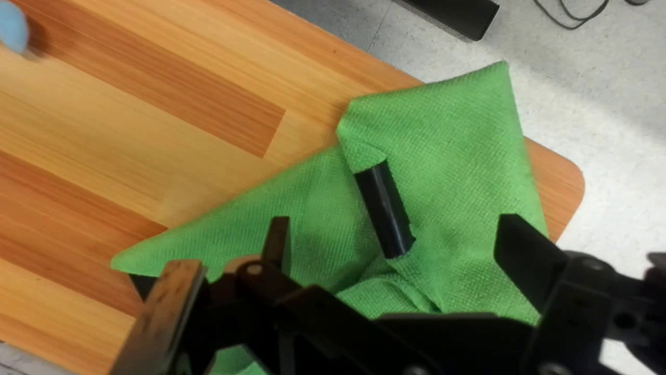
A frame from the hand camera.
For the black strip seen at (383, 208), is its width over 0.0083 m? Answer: yes
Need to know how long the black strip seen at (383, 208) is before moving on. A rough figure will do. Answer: I'd guess 5 cm.
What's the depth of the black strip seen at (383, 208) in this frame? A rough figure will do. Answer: The black strip seen at (383, 208) sits about 20 cm away.
